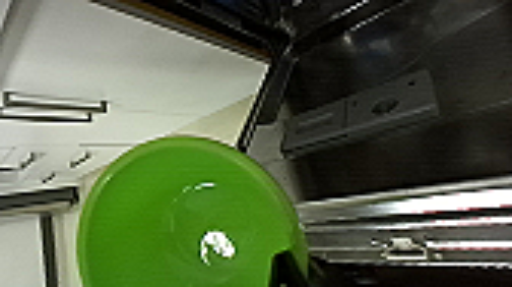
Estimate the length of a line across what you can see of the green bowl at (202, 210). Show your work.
Real size: about 12.7 cm
Edges: (83, 210), (294, 210)
Size in the image = 294 - 83 = 211 px
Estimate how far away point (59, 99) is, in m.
0.817
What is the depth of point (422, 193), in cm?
24.6
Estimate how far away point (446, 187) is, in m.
0.235
